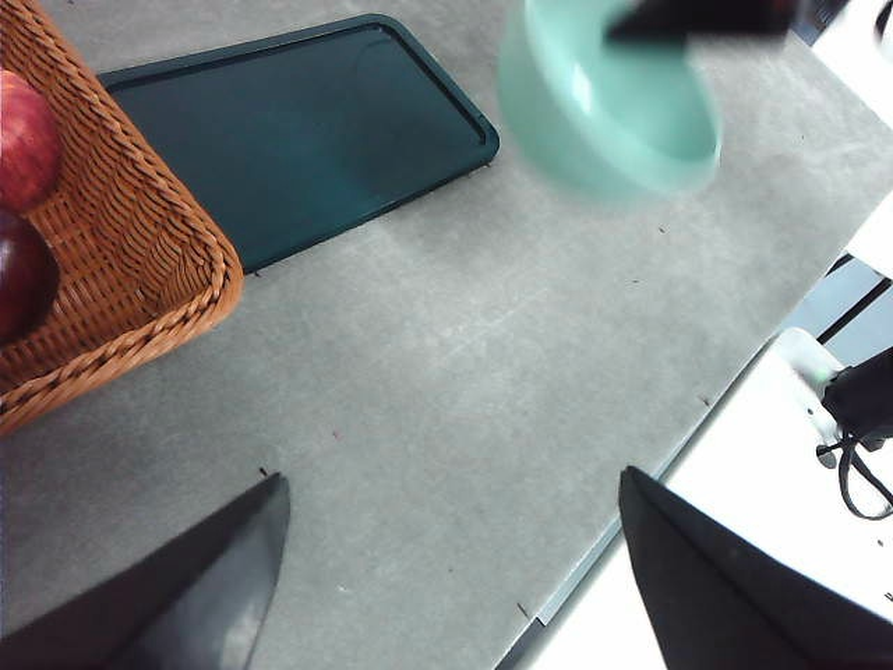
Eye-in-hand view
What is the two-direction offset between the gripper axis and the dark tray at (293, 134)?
left: 11.5 cm and up: 4.7 cm
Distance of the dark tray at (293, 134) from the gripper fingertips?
38.1 cm
